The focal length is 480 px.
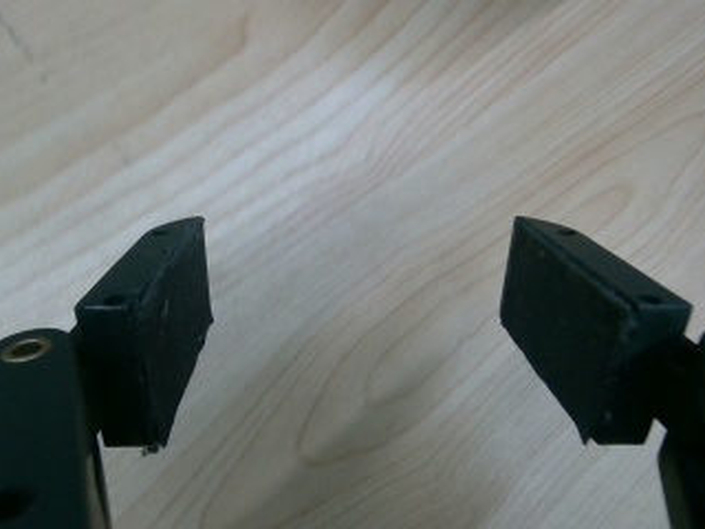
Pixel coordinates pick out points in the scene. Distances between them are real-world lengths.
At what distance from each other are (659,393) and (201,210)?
117 millimetres

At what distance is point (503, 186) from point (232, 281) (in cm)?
8.6

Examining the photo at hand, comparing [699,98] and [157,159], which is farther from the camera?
[699,98]

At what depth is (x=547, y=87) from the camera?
165 millimetres

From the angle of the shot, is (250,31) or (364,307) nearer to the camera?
(364,307)

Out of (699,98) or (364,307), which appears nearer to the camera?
(364,307)

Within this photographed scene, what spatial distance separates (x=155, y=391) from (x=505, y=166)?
0.121m

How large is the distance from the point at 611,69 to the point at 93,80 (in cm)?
17.7

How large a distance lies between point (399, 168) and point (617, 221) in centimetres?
6.7

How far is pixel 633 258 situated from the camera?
0.142 metres

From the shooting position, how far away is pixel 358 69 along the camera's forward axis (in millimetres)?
163

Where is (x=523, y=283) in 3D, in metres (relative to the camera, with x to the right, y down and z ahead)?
(0.035, 0.004, 0.100)

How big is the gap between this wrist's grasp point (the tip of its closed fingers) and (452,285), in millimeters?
33

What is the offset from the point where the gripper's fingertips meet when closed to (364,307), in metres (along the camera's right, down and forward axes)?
(0.000, 0.005, 0.018)

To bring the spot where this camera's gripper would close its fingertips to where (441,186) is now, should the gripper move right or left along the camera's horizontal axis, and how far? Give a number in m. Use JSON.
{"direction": "right", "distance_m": 0.024}

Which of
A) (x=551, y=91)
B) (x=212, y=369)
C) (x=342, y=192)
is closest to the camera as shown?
(x=212, y=369)

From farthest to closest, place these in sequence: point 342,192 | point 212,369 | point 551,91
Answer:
point 551,91
point 342,192
point 212,369

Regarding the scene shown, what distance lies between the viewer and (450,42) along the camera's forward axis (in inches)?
6.69

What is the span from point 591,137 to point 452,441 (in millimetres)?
107

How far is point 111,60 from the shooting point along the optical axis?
0.158 metres

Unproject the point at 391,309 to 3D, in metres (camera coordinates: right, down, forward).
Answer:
(0.010, 0.012, 0.131)

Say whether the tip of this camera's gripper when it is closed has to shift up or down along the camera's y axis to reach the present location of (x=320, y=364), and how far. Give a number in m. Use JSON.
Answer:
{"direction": "down", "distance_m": 0.020}

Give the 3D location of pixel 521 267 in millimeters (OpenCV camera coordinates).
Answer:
(35, 1, 101)

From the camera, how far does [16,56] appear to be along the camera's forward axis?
0.512 ft

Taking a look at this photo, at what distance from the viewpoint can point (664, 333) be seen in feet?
0.235

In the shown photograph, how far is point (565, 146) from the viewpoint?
15.6 centimetres

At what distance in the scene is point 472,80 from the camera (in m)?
0.164
